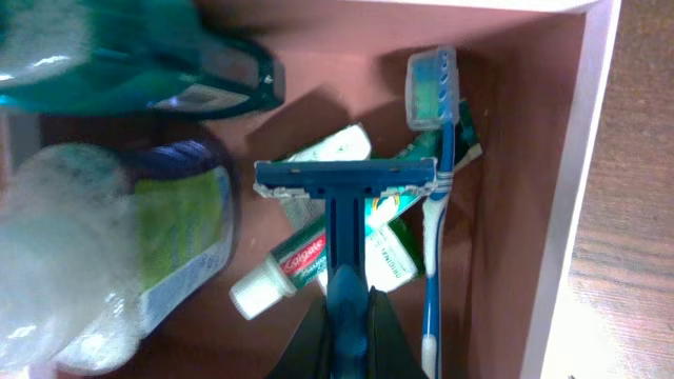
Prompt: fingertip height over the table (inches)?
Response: 4.3

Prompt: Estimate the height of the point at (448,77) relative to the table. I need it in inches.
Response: 1.3

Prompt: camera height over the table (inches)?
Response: 7.8

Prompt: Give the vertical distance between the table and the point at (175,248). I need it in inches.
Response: 2.9

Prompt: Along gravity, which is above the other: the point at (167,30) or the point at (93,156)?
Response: point at (167,30)

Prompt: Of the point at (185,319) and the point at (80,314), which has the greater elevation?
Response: point at (80,314)

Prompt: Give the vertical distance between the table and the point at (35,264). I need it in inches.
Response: 4.8

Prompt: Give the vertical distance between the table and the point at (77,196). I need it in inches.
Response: 4.0

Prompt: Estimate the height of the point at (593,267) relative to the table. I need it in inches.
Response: 0.0

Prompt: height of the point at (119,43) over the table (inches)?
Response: 5.0

